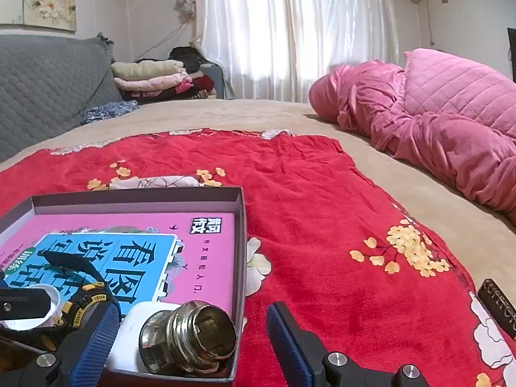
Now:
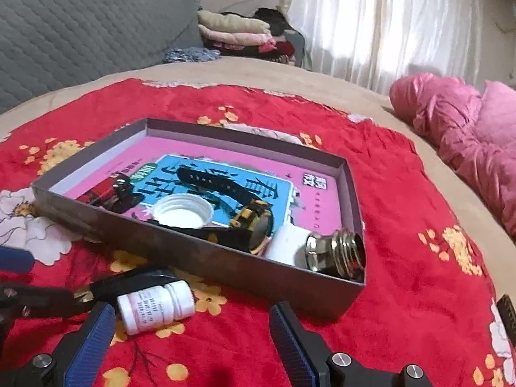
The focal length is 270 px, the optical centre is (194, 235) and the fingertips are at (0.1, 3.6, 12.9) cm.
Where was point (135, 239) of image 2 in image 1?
out of view
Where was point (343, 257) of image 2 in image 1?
[182, 349]
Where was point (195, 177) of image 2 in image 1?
[59, 259]
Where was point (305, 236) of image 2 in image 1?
[144, 321]
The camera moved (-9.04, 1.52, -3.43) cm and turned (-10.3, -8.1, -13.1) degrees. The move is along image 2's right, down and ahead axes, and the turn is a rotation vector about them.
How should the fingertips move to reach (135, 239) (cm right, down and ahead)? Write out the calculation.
Match in image 1: out of view, so can't triangulate
Depth ~ 20.3 cm
Right of the camera = (x - centre x) * depth / focal length = (135 - 194) * 20.3 / 270 = -4.4 cm
Down from the camera = (y - centre y) * depth / focal length = (239 - 235) * 20.3 / 270 = 0.3 cm
From the fingertips = (right, down, depth) - fingertips = (-4.4, 0.3, 20.3) - (0.1, 3.6, 12.9) = (-4.5, -3.3, 7.4) cm
If I closed now, would that point be between the fingertips? no
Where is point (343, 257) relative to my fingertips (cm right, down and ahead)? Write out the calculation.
Match in image 1: (182, 349)
Lens distortion: too large to triangulate
Depth ~ 14.9 cm
Right of the camera ~ 9.3 cm
Down from the camera ~ 1.4 cm
From the fingertips = (right, down, depth) - fingertips = (9.3, 1.4, 14.9) - (0.1, 3.6, 12.9) = (9.2, -2.2, 2.0) cm
If I closed now, would that point be between the fingertips? no
